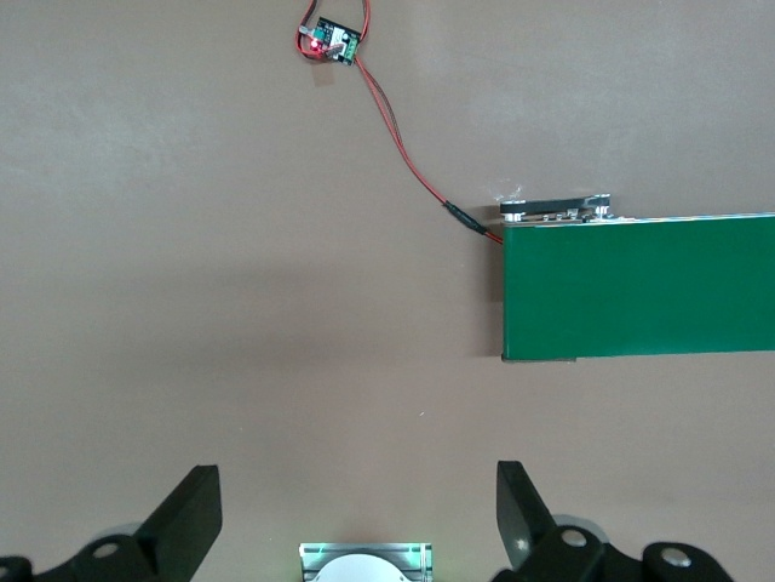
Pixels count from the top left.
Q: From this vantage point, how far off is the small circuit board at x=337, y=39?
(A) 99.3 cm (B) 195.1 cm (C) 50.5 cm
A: C
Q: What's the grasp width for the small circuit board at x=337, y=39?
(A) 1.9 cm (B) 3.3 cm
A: B
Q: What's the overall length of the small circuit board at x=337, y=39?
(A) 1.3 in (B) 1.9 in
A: B
